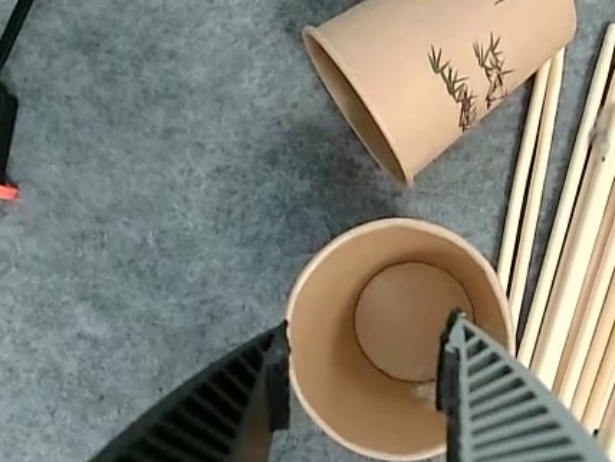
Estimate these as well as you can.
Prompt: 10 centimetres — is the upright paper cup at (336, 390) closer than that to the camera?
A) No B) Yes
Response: A) No

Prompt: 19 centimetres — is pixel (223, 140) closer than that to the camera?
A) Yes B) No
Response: B) No

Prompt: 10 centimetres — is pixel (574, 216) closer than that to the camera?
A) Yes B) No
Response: B) No

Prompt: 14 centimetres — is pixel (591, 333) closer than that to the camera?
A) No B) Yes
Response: A) No

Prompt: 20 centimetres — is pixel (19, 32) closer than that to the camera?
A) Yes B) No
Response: B) No

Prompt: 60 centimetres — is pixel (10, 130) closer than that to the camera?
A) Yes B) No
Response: A) Yes

